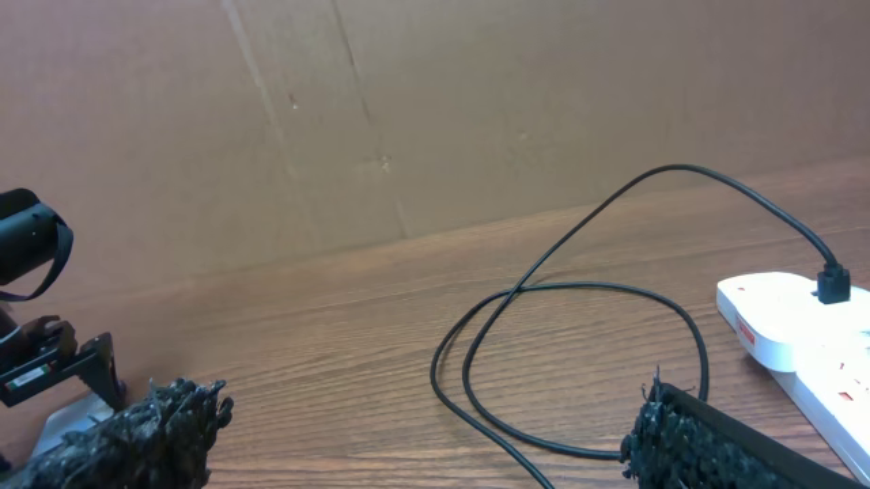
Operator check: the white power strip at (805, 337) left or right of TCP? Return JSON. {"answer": "right"}
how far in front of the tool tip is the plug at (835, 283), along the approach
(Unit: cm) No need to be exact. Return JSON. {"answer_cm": 15}
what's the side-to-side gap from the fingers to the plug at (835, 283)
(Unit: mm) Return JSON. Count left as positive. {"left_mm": -236}
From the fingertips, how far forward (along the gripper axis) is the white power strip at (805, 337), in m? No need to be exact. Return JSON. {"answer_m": 0.14}
